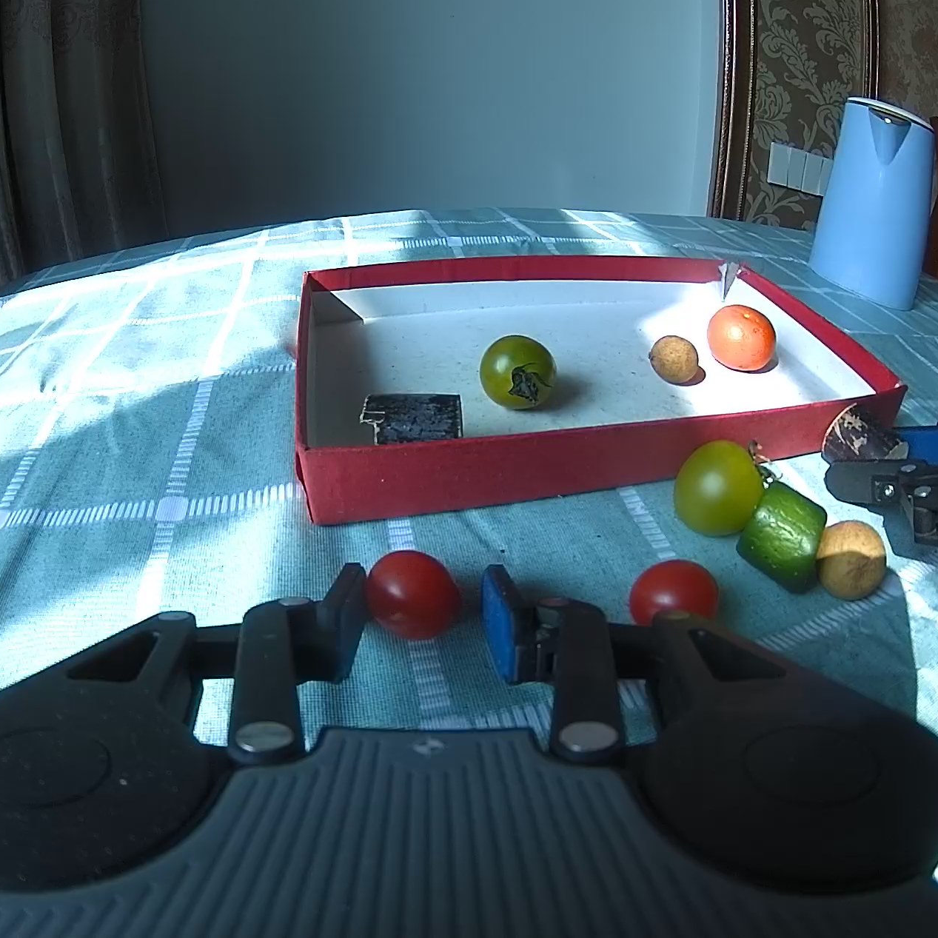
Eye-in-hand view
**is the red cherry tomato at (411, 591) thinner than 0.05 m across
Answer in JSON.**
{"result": true}

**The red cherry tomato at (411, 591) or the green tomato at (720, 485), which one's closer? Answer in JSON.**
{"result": "red cherry tomato"}

